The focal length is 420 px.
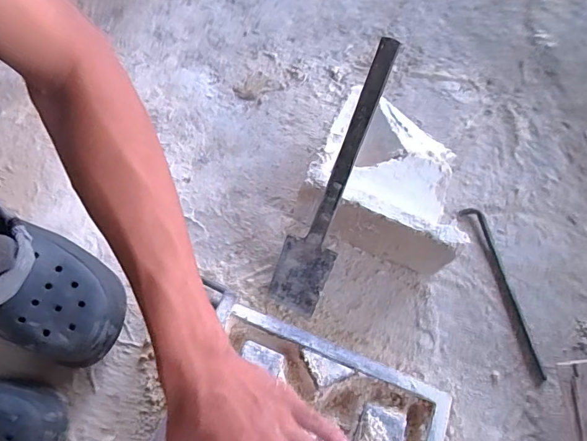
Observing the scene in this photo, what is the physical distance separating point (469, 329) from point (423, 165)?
0.714ft

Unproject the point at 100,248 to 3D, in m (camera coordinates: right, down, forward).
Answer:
(-0.244, 0.036, 0.529)

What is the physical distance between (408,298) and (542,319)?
0.567ft

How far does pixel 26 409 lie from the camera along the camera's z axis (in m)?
0.405

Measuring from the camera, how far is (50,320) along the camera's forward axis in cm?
43.1

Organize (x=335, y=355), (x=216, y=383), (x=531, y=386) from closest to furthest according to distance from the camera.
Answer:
(x=216, y=383) → (x=335, y=355) → (x=531, y=386)

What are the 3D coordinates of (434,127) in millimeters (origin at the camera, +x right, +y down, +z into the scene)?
(221, -146, 657)

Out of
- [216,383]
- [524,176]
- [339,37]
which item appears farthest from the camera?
[339,37]

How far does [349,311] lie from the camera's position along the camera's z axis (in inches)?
20.83

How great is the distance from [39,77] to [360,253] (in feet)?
1.323

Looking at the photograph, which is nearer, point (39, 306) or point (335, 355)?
point (335, 355)

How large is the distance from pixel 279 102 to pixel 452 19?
0.375m

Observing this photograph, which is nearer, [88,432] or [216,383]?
[216,383]

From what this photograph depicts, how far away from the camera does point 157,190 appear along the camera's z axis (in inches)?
12.17

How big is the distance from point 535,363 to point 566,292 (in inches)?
4.35

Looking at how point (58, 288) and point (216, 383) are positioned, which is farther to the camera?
point (58, 288)

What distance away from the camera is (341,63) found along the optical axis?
0.696 m

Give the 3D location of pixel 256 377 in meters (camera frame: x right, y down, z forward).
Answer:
(-0.029, 0.123, 0.329)

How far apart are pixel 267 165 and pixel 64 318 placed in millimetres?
313

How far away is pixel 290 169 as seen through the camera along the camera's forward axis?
0.595 metres

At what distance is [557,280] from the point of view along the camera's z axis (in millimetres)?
561

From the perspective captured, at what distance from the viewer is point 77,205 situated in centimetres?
54.2

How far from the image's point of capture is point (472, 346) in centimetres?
52.5
